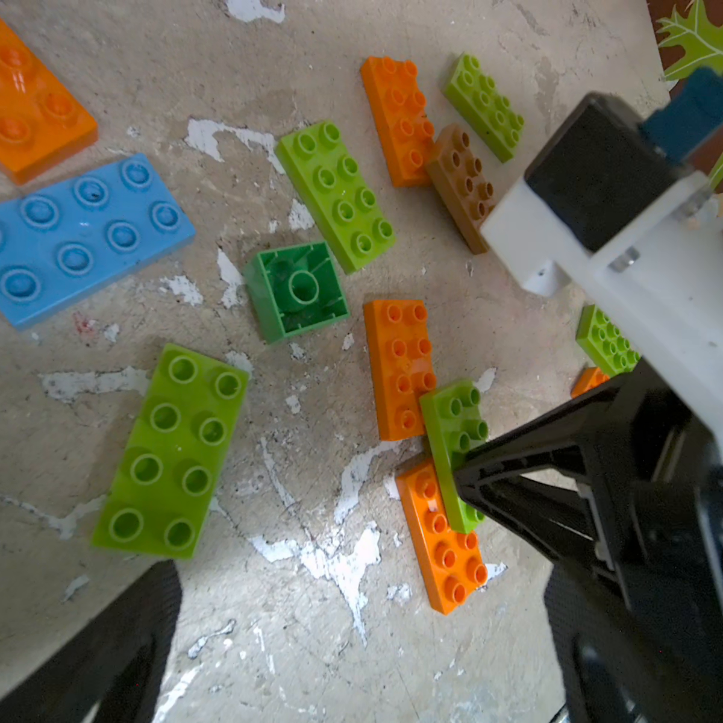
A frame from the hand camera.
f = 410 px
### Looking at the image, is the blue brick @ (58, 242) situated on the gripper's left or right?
Left.

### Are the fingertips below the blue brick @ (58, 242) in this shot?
Yes.

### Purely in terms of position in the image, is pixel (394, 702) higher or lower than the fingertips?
Lower.

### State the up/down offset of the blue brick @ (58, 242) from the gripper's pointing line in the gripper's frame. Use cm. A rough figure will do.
Up by 6 centimetres.

